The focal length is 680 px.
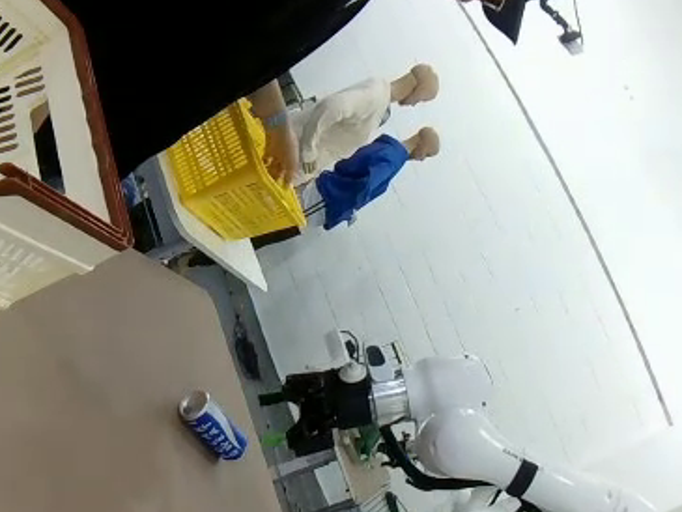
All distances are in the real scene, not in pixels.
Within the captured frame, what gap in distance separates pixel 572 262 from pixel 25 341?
355.9 centimetres

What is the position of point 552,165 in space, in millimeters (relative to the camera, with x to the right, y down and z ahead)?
(1267, -560, 3932)

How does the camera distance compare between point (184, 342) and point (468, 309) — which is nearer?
point (184, 342)

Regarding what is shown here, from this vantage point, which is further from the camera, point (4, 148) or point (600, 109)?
point (600, 109)

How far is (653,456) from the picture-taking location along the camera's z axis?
345.4 cm

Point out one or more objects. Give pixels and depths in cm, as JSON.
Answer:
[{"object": "can", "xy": [213, 425], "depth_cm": 101.7}]

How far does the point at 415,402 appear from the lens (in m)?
0.984

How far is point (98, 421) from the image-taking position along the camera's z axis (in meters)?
0.751

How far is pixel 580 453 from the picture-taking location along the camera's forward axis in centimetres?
356.8

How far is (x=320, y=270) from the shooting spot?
413.6cm

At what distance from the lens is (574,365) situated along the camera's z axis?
3.680 m

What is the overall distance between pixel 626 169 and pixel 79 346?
3.715 metres

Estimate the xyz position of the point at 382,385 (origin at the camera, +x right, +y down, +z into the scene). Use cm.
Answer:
(6.2, 18.8, 97.6)

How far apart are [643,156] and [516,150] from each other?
0.785 meters

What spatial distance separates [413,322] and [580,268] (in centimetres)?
103.0

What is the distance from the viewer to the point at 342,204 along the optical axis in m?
2.988

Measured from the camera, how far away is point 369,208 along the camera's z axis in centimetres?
414.8

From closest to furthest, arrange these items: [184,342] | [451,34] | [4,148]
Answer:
[4,148] < [184,342] < [451,34]
